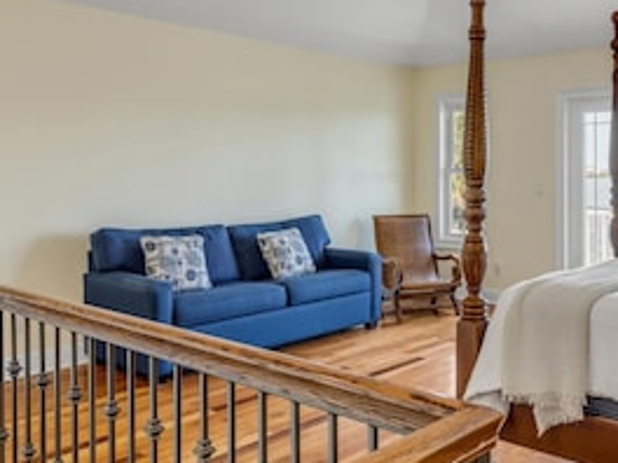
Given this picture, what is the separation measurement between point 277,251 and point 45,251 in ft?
4.89

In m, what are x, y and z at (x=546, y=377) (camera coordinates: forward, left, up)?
(2.44, -0.88, -0.54)

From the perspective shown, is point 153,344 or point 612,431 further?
point 612,431

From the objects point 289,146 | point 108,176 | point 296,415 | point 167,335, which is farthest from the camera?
point 289,146

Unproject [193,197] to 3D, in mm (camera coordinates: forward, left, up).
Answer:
(5473, 827, 273)

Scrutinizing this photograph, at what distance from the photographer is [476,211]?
2.69m

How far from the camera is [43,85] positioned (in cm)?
473

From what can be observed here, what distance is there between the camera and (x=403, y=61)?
663 cm

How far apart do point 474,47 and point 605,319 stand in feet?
3.89

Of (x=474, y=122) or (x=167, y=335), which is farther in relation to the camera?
(x=474, y=122)

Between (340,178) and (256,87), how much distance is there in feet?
3.81

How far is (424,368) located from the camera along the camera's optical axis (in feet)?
14.4

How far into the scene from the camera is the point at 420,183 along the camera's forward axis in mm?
6892

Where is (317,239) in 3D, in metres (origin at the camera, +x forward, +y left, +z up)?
(5.75, -0.11, -0.06)

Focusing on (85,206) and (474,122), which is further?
(85,206)

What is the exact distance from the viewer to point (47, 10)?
470cm

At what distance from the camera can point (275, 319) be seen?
4797 mm

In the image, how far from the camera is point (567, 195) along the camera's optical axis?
5698mm

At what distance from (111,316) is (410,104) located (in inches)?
213

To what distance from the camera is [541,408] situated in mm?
2441

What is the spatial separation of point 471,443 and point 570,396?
1494 millimetres

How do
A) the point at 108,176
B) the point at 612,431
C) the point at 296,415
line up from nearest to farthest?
the point at 296,415
the point at 612,431
the point at 108,176

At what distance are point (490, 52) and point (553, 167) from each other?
1223mm
